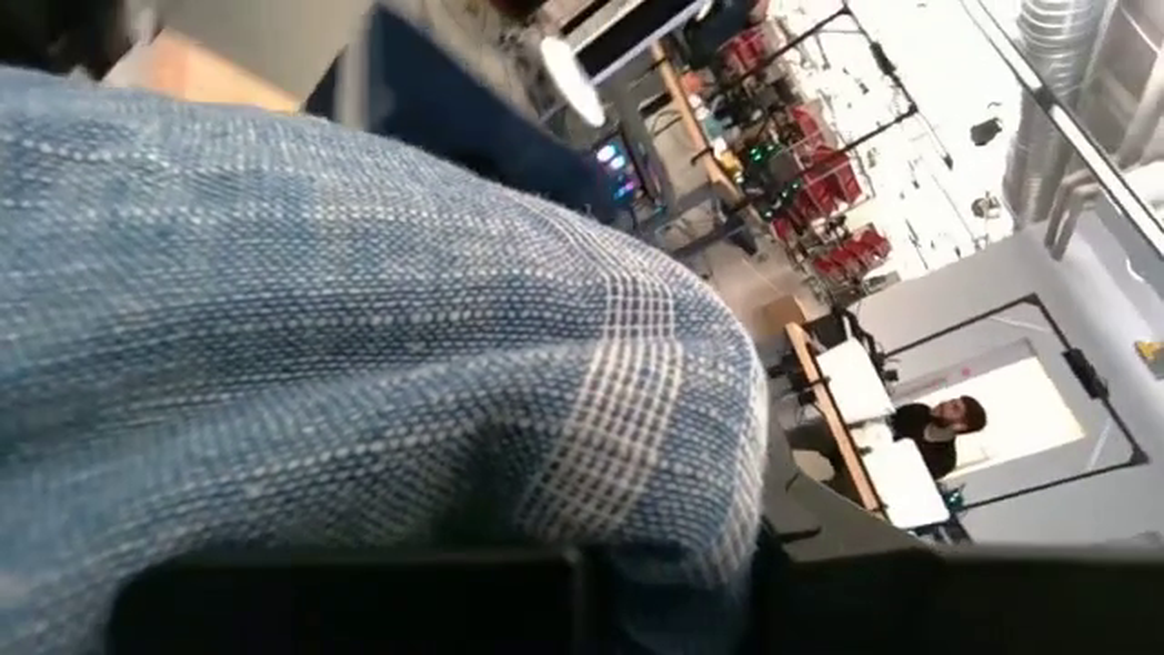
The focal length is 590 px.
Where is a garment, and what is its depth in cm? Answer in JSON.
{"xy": [912, 421], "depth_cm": 290.6}
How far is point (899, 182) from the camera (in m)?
3.82
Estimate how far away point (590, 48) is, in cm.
207.3
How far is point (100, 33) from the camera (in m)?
0.37
